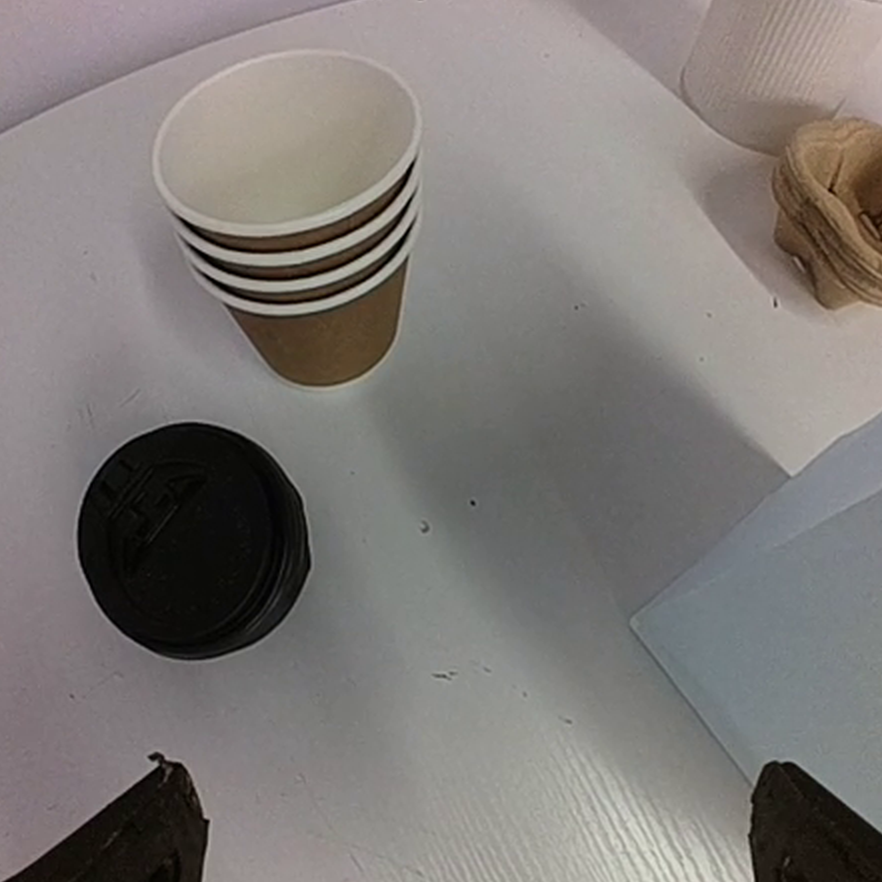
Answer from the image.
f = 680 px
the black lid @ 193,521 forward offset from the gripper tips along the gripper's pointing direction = 13.9 cm
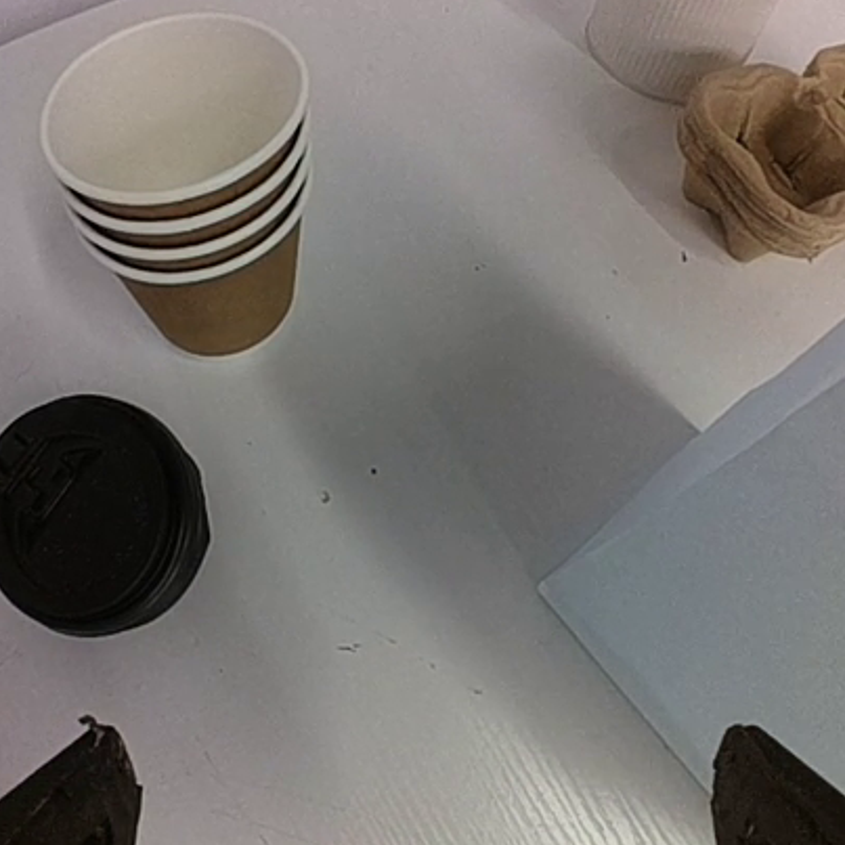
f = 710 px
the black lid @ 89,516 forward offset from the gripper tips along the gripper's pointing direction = 13.2 cm
